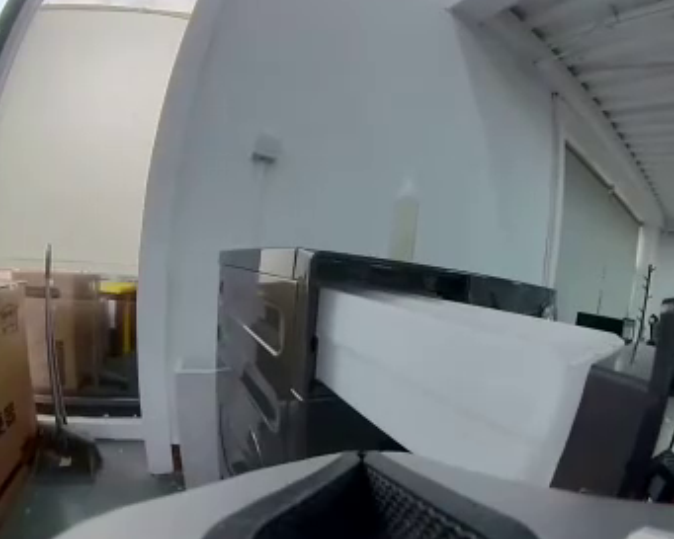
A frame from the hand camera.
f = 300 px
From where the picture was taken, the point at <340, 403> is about 0.26 m away.
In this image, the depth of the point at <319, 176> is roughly 1.12 m.
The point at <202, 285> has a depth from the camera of 0.97 m.
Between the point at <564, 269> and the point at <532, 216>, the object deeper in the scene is the point at <564, 269>.
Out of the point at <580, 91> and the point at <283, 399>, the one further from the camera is the point at <580, 91>.
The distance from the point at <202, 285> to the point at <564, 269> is 2.77 m.
